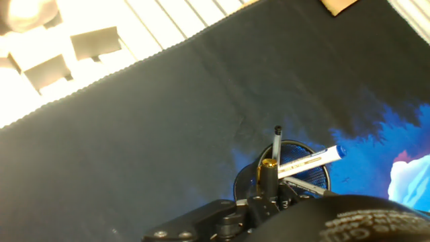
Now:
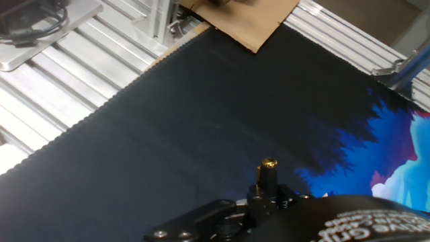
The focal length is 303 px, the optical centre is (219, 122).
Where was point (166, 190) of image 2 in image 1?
[222, 113]
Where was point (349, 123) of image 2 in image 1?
[400, 103]
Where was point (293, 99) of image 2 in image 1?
[354, 68]
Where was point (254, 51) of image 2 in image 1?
[335, 14]
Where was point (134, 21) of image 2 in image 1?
out of view
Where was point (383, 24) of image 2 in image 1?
out of view
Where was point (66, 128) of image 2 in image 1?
[163, 48]
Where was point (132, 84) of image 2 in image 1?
[217, 23]
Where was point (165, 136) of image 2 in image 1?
[232, 73]
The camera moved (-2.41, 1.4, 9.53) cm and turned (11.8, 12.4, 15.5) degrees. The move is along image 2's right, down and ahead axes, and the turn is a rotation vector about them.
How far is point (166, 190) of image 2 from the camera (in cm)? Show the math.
Same point in image 1: (222, 113)
Lens distortion: small
Without the rotation = (222, 113) rotated by (-11.8, -12.4, -15.5) degrees = (162, 185)
Disparity in y = 185 − 190 = -5 px, too small to triangulate
Depth ≈ 34.5 cm
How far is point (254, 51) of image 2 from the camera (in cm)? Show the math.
Same point in image 1: (335, 14)
Lens distortion: small
Without the rotation = (335, 14) rotated by (-11.8, -12.4, -15.5) degrees = (240, 68)
Disparity in y = 68 − 51 = 17 px
Pixels from centre = 68 − 122 = -54 px
Depth = (focal length × move down − pixels from centre × move ahead) / disparity = (303 × 1.4 − (-54) × 9.53) / 17 = (424.2 − (-514.62)) / 17 = 938.82 / 17 = 55.2 cm
